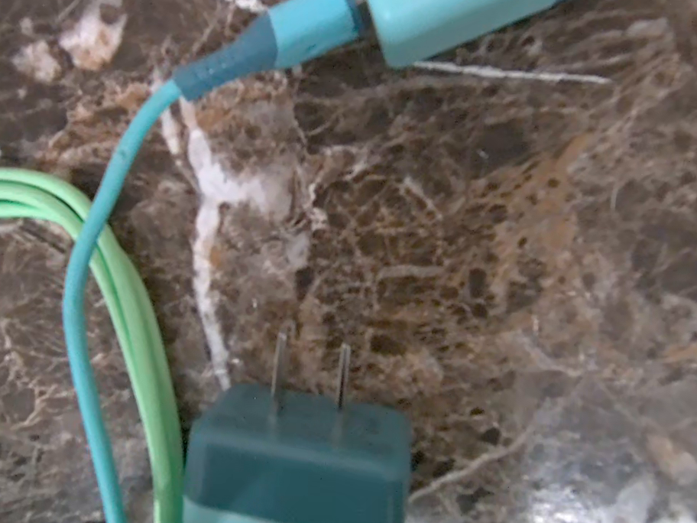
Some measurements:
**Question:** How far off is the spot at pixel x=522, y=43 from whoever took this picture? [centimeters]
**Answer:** 10.4

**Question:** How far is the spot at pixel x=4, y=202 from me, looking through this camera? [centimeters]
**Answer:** 11.4

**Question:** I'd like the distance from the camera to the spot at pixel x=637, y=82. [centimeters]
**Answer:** 10.2

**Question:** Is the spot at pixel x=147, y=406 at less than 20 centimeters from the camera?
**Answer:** yes

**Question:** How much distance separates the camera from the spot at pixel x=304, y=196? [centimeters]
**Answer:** 11.1

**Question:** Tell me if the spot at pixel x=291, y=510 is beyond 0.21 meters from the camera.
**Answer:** no

